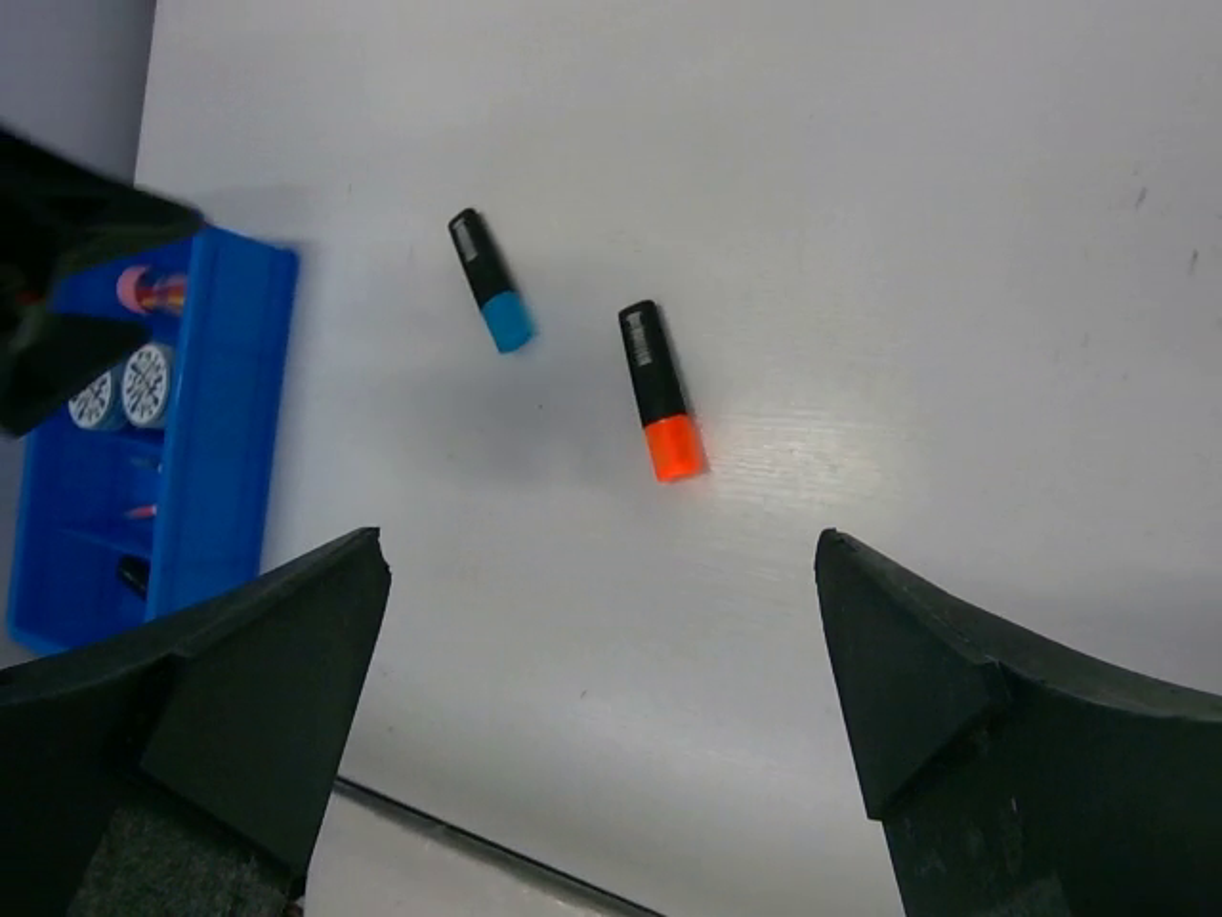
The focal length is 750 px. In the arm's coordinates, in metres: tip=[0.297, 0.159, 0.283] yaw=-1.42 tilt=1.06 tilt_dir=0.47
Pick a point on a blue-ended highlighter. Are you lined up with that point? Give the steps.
Blue-ended highlighter: pixel (499, 300)
Going straight down, the gripper lands at: (871, 538)
Offset right in the picture ≈ -0.220 m
Offset up in the picture ≈ 0.149 m
Picture right, in the arm's axes = (cos(yaw), sin(yaw)) = (cos(-1.42), sin(-1.42)) = (0.150, -0.989)
Picture up, in the arm's axes = (-sin(yaw), cos(yaw)) = (0.989, 0.150)
Move = offset right × picture right + offset up × picture up = -0.220 × (0.150, -0.989) + 0.149 × (0.989, 0.150) = (0.114, 0.240) m
Goal = tip + move = (0.297, 0.159) + (0.114, 0.240) = (0.411, 0.399) m
Length of the move = √(0.114² + 0.240²) = 0.266 m
Lined up (within 0.02 m)? 0.266 ≥ 0.02, so no
